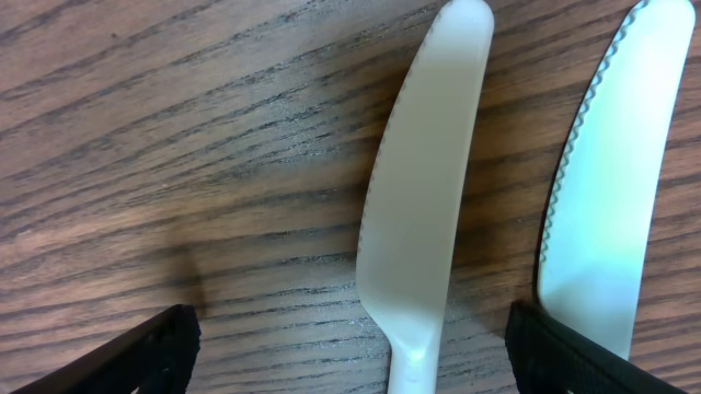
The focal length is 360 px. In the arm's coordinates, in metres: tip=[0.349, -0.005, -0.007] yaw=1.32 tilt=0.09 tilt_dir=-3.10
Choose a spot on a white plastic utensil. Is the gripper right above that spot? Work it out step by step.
White plastic utensil: at (412, 203)
Spot straight below the gripper: (347, 316)
Gap right in the image ≈ 0.016 m
Gap up in the image ≈ 0.034 m
Image right, in the arm's axes = (cos(yaw), sin(yaw)) = (cos(1.32), sin(1.32)) = (0.248, 0.969)
Image up, in the arm's axes = (-sin(yaw), cos(yaw)) = (-0.969, 0.248)
Move = gap right × image right + gap up × image up = 0.016 × (0.248, 0.969) + 0.034 × (-0.969, 0.248) = (-0.029, 0.024) m
New position = tip + move = (0.349, -0.005) + (-0.029, 0.024) = (0.320, 0.019) m
Distance to move = √((-0.029)² + 0.024²) = 0.038 m
Lined up (within 0.02 m)? 0.038 ≥ 0.02, so no
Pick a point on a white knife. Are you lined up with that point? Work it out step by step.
White knife: at (602, 196)
Spot straight below the gripper: (347, 316)
Gap right in the image ≈ 0.060 m
Gap up in the image ≈ 0.037 m
Image right, in the arm's axes = (cos(yaw), sin(yaw)) = (cos(1.32), sin(1.32)) = (0.248, 0.969)
Image up, in the arm's axes = (-sin(yaw), cos(yaw)) = (-0.969, 0.248)
Move = gap right × image right + gap up × image up = 0.060 × (0.248, 0.969) + 0.037 × (-0.969, 0.248) = (-0.021, 0.067) m
New position = tip + move = (0.349, -0.005) + (-0.021, 0.067) = (0.328, 0.062) m
Distance to move = √((-0.021)² + 0.067²) = 0.070 m
Lined up (within 0.02 m)? 0.070 ≥ 0.02, so no
